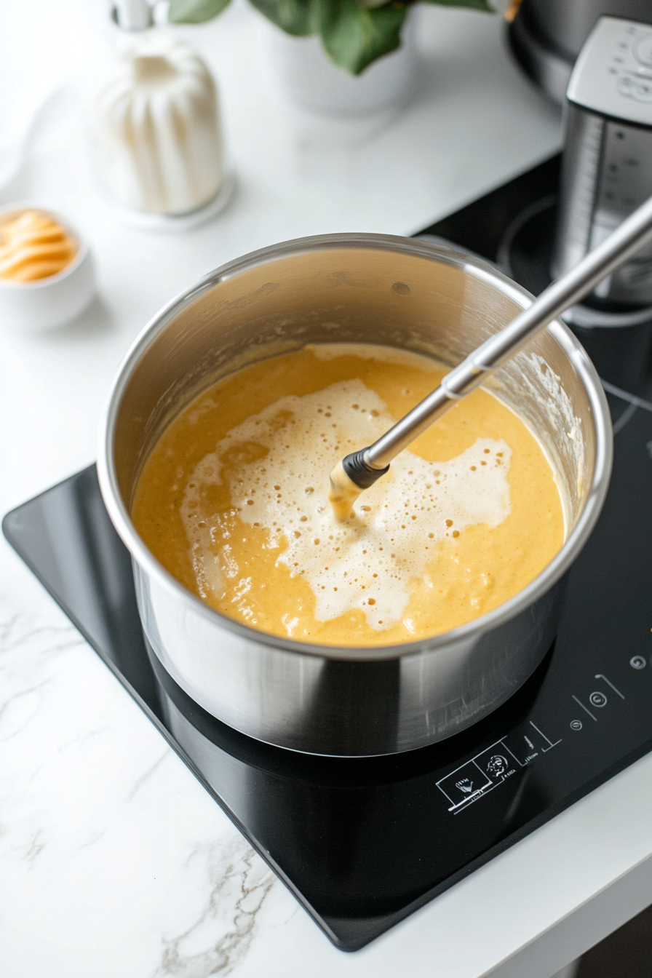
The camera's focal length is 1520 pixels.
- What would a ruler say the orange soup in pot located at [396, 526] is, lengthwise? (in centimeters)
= 21.7
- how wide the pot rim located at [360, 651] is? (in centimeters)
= 21.6
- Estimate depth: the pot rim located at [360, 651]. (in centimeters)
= 59.4
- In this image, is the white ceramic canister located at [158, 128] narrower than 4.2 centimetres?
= no
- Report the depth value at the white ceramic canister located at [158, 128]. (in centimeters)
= 84.5
